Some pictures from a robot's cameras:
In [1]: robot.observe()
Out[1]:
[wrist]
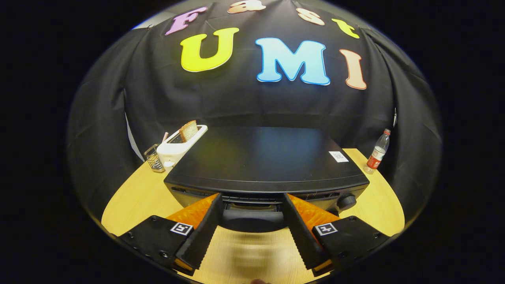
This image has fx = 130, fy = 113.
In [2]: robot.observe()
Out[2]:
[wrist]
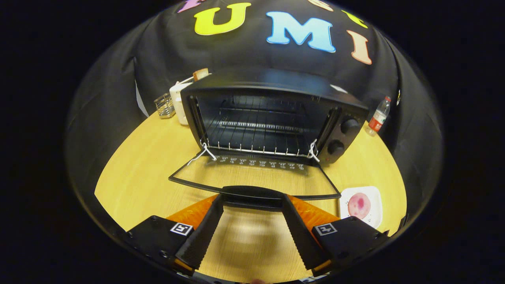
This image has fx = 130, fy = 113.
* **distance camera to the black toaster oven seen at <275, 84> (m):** 0.187
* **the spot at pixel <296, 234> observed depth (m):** 0.075
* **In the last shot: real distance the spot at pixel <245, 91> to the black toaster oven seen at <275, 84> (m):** 0.055
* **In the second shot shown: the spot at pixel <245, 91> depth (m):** 0.178
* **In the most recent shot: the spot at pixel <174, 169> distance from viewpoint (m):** 0.290
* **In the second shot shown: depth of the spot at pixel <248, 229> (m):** 0.181
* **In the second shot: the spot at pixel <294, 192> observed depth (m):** 0.243
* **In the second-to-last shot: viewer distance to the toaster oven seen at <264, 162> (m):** 0.202
